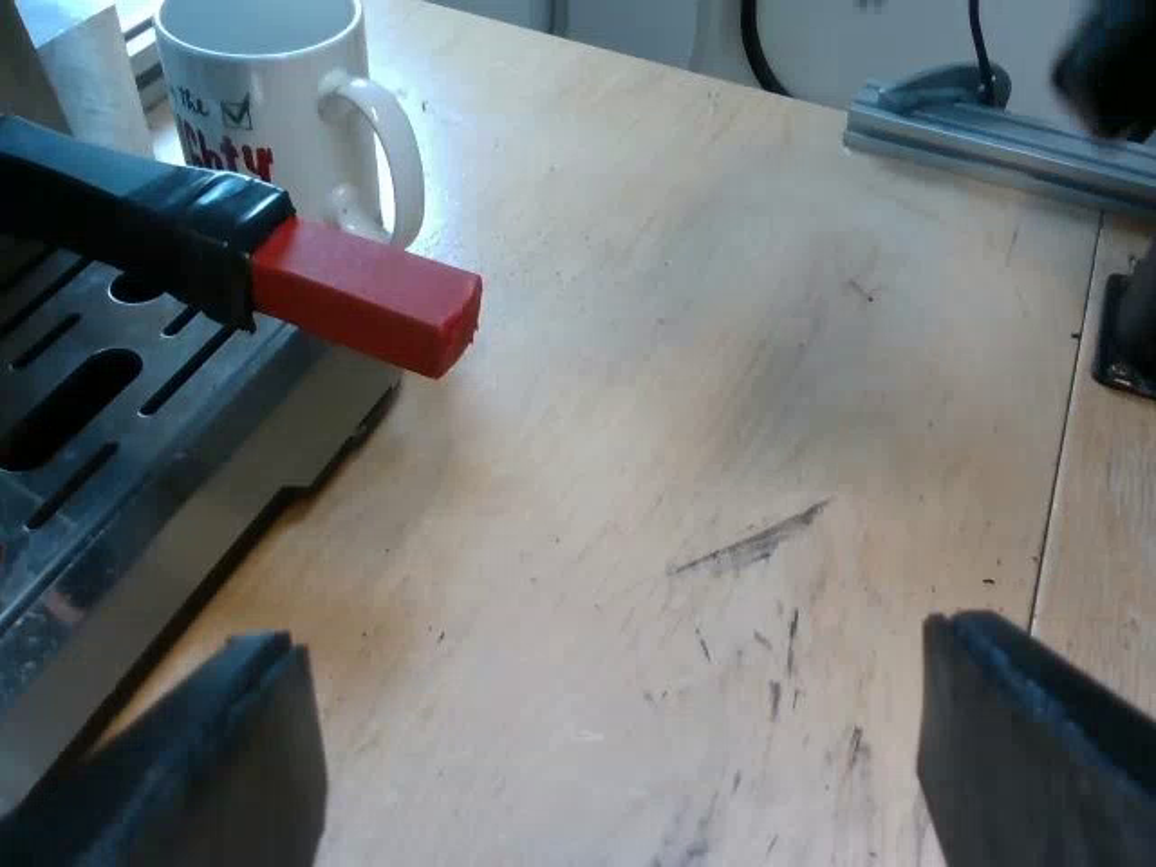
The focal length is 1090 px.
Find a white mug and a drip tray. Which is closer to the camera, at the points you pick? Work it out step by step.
White mug: pixel (271, 91), depth ≈ 42.1 cm
Drip tray: pixel (163, 428), depth ≈ 32.9 cm
Compare the depths: 32.9 < 42.1
Closer to the camera: drip tray
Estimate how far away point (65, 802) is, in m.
0.083
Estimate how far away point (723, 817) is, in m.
0.318
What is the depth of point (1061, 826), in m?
0.089
